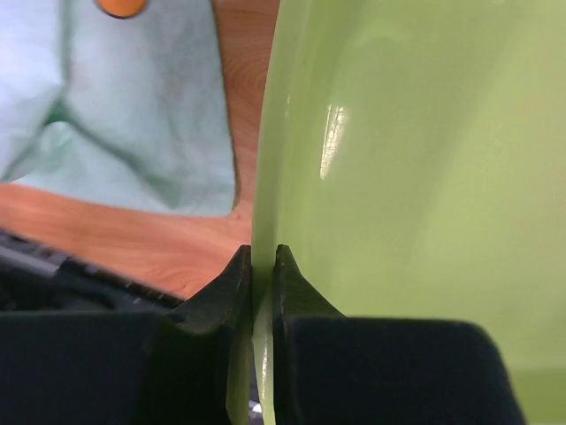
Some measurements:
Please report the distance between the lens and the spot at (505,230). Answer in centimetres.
21.5 centimetres
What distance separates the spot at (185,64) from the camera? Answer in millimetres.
206 millimetres
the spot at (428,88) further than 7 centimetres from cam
yes
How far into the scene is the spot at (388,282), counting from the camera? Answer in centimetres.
22.4 centimetres
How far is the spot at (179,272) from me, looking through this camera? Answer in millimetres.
259 millimetres
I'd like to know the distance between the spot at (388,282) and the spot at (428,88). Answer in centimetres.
12.0 centimetres
